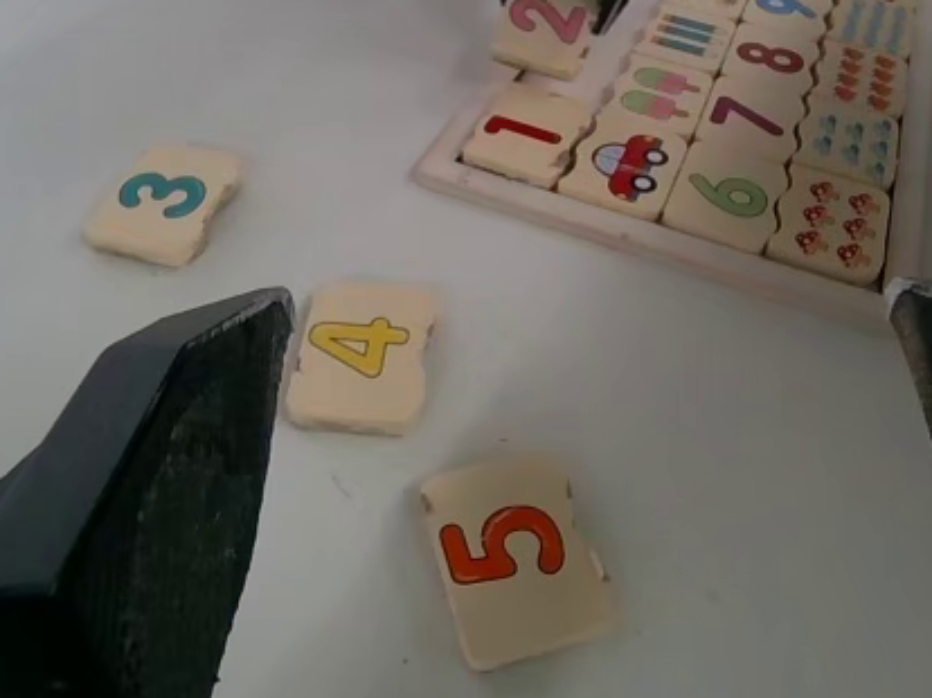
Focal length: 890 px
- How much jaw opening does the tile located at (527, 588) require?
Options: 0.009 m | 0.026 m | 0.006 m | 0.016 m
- 0.026 m
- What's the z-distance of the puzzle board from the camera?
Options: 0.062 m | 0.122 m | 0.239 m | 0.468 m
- 0.239 m
